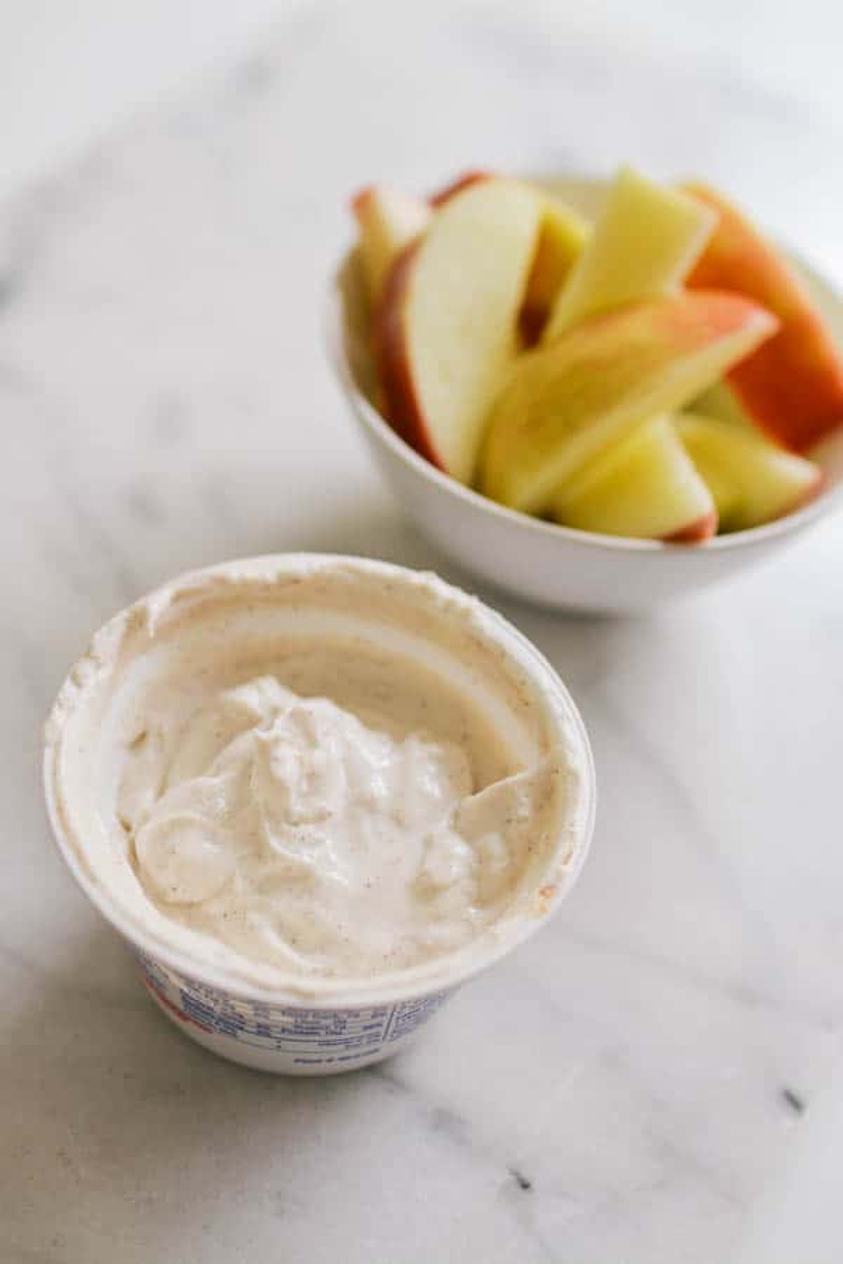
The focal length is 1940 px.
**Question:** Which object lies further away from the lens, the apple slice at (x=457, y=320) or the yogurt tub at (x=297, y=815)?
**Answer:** Looks like the apple slice.

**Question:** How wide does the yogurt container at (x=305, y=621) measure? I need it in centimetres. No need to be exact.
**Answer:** Close to 10 cm.

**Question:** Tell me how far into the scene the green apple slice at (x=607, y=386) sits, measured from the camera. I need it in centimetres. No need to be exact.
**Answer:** Estimated at 39 cm.

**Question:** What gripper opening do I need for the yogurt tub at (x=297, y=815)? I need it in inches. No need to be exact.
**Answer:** Around 4 in across.

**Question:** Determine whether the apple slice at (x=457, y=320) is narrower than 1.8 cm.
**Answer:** No

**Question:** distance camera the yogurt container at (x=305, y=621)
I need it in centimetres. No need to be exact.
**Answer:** Around 37 cm.

